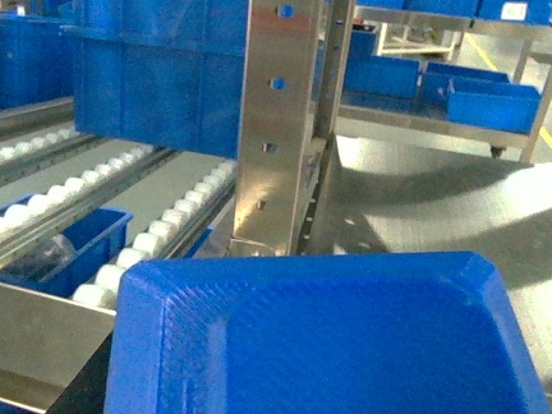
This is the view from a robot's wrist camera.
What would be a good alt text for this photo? Blue plastic bins on and around metal shelving with roller tracks in an industrial space.
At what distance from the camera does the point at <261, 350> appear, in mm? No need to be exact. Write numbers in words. sixty-three millimetres
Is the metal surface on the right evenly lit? No, it has bright reflections along with darker shadowed patches.
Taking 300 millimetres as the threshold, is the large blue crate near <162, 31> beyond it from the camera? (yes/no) yes
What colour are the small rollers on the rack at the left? White
